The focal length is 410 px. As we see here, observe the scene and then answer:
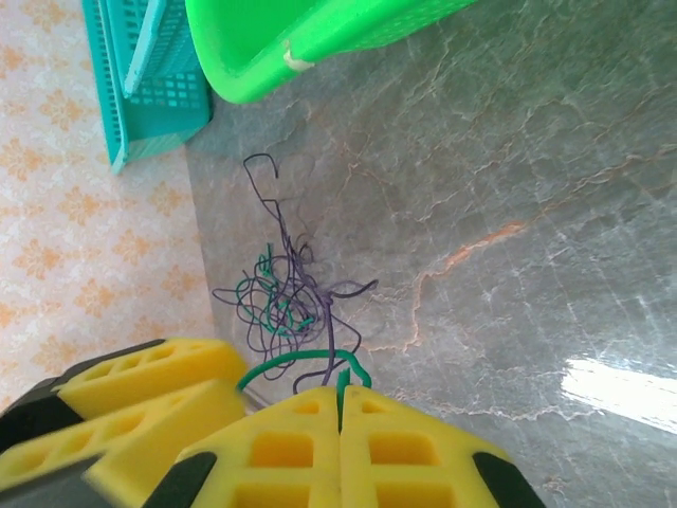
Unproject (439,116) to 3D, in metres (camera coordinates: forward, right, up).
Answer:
(0.214, 0.050, 0.069)

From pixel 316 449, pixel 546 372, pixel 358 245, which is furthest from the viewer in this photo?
pixel 358 245

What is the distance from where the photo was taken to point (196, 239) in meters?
0.71

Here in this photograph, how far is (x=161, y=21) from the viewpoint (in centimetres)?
24.6

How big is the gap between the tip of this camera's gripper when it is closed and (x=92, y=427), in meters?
0.07

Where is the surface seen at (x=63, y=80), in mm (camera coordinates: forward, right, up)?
(608, -414, 252)

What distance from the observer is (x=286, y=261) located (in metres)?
0.40

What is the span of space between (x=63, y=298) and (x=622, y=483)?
68.2 centimetres

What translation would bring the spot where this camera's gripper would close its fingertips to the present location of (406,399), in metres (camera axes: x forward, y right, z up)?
(0.182, 0.042, -0.064)

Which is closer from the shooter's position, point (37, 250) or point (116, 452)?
point (116, 452)

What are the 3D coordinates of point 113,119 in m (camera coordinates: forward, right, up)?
(0.625, -0.349, 0.200)

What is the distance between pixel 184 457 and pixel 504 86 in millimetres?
184

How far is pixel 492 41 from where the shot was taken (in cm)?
18.1

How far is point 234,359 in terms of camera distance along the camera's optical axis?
0.504 feet

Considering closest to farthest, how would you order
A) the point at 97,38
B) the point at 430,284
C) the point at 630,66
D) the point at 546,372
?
the point at 630,66 < the point at 546,372 < the point at 430,284 < the point at 97,38

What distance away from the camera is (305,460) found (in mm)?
73

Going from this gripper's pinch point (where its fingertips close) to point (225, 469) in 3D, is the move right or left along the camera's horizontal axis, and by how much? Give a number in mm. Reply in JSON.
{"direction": "left", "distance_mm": 18}

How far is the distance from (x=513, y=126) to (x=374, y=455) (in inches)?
6.17

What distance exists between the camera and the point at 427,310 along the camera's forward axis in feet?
0.80

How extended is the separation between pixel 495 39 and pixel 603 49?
48 mm

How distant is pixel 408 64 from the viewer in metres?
0.23

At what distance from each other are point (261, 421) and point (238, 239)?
44.7 centimetres

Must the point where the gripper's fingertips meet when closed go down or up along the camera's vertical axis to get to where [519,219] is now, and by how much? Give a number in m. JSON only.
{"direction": "up", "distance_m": 0.049}

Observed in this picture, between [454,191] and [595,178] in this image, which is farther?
[454,191]

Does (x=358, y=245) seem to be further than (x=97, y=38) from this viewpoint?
No

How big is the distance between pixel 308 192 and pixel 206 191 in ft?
0.97

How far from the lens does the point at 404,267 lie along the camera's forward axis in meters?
0.26
